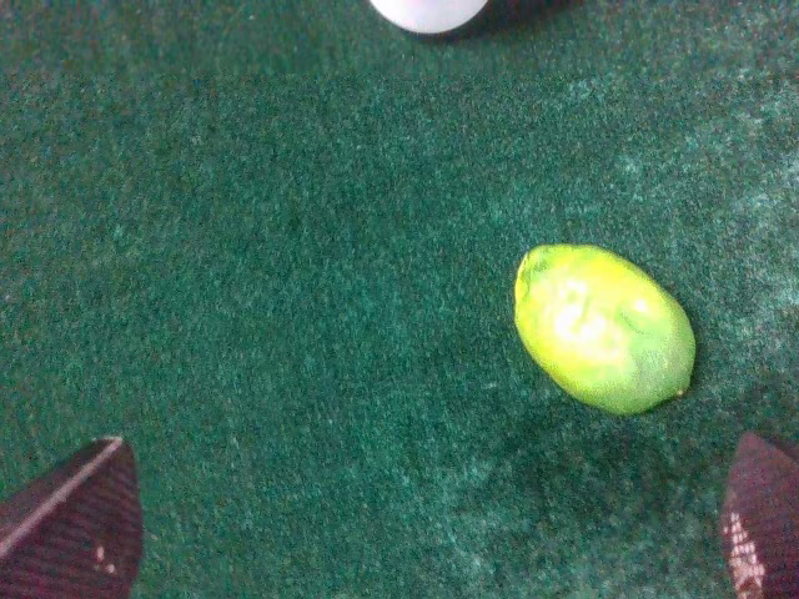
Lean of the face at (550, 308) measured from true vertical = 55°
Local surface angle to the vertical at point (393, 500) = 90°
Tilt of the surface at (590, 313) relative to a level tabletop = 12°
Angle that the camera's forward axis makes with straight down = 4°
